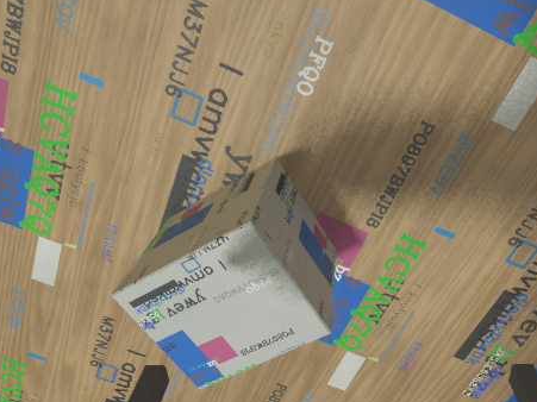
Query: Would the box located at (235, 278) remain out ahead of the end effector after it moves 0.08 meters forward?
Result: no
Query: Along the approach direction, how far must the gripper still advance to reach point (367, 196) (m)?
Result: 0.14 meters
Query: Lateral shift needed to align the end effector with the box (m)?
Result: left: 0.04 meters
